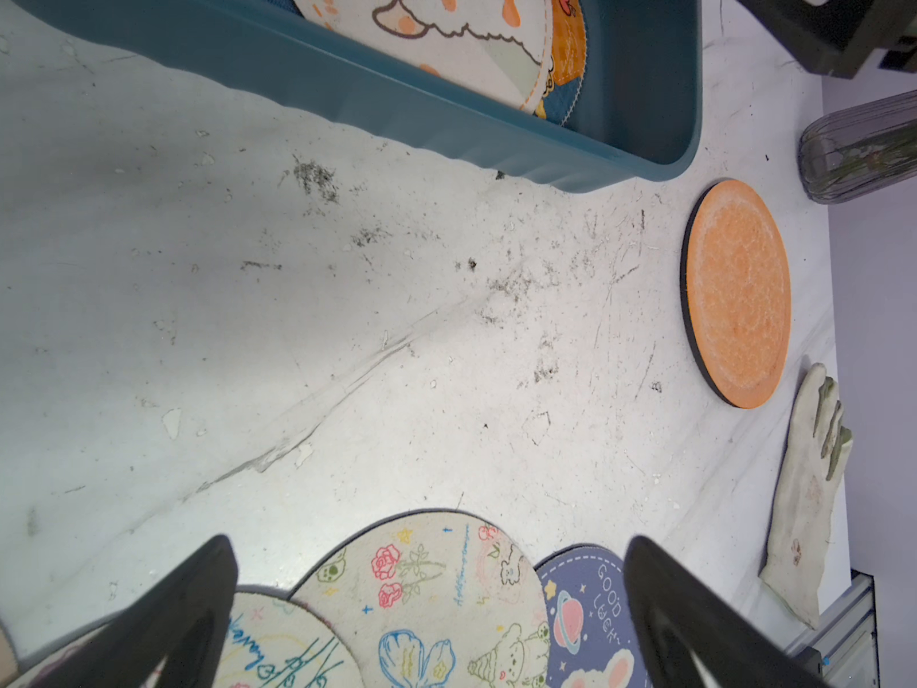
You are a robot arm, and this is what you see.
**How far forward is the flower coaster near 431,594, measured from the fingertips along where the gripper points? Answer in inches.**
2.7 inches

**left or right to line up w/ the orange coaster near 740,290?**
right

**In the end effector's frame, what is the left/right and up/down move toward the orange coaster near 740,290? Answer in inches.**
right 12.1 inches, then down 1.9 inches

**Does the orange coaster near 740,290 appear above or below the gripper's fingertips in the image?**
above

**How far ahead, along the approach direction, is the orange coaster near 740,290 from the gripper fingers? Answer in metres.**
0.307 metres

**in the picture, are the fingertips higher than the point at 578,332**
no

